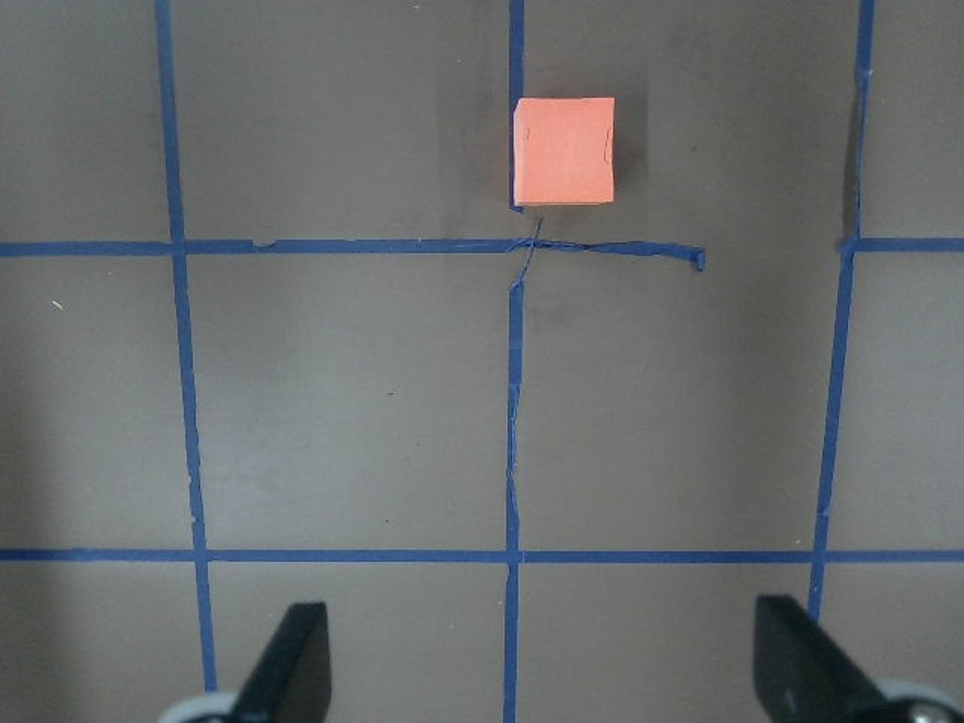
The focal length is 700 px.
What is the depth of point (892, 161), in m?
0.487
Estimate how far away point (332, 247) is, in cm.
50.4
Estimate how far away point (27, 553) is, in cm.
54.9
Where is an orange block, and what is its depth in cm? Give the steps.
Location: (564, 134)
Opposite edges: (564, 100), (564, 204)
Apparent size = 204 − 100 = 104 px
True size ≈ 6.3 cm
Distance = focal length × true size / apparent size = 700 × 6.3 / 104 = 42.4 cm
